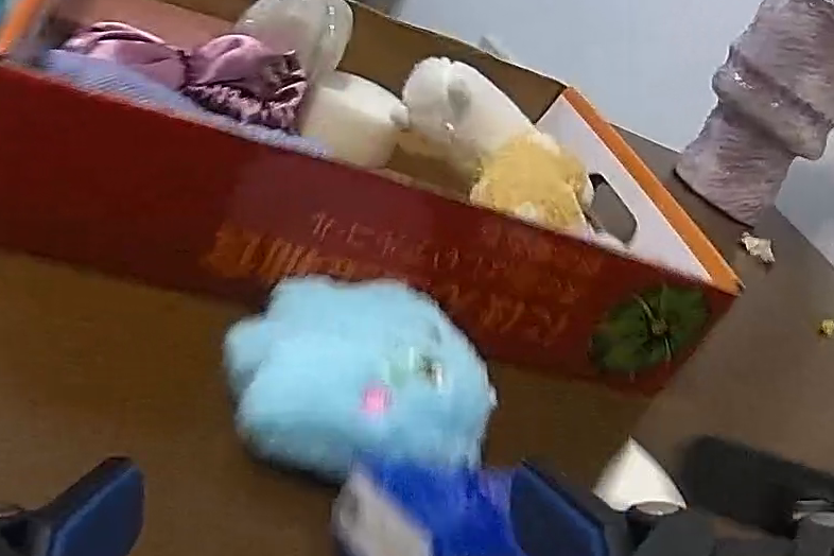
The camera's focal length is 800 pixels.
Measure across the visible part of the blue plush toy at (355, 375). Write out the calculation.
Real size ~ 8.5 cm
Opposite edges: (229, 390), (483, 361)
Size in pixels = sqrt((483 - 229)**2 + (390 - 361)**2) = 256 px
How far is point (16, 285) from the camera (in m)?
0.255
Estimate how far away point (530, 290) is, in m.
0.308
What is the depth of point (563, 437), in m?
0.311
